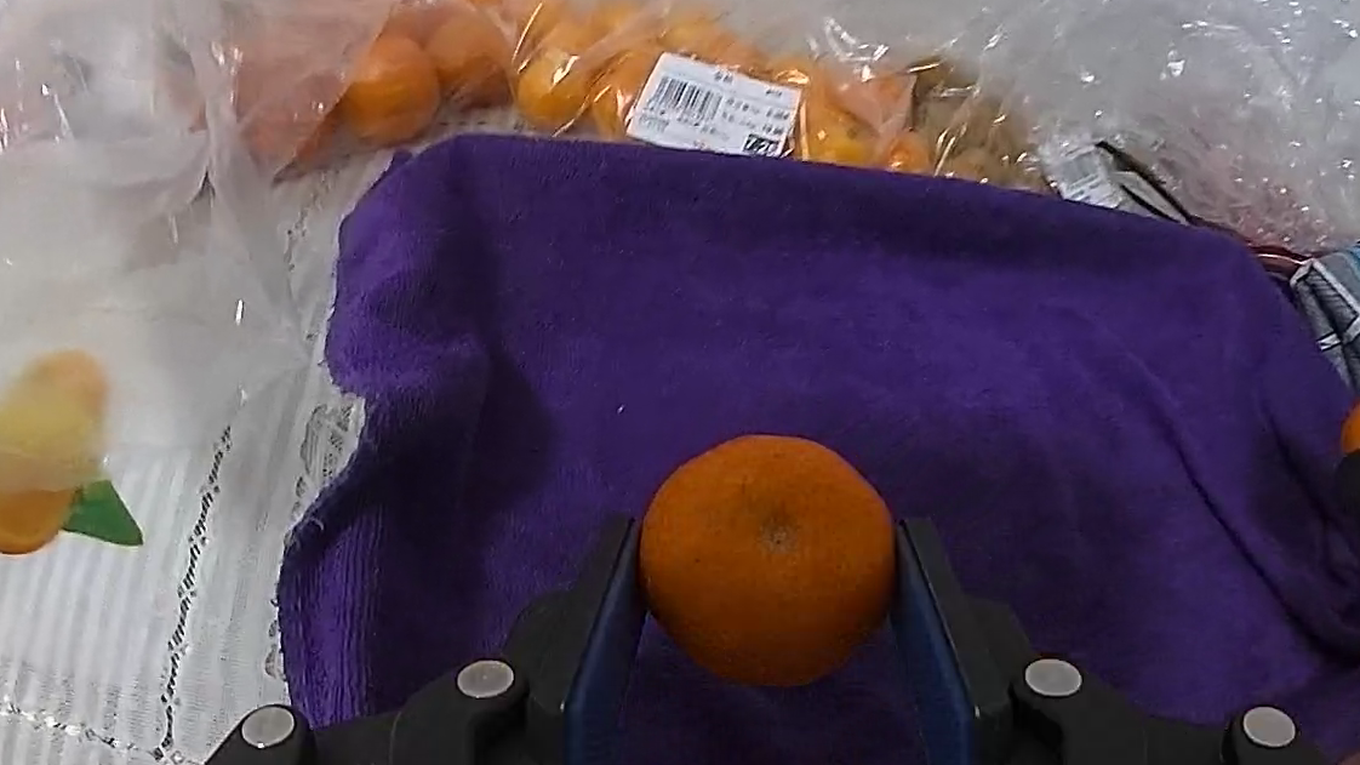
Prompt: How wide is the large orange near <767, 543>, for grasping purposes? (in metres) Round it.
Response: 0.04 m

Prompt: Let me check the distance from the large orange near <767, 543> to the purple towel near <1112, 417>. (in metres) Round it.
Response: 0.18 m

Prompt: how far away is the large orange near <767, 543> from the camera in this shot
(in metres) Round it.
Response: 0.10 m

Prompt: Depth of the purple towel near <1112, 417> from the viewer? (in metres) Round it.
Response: 0.23 m

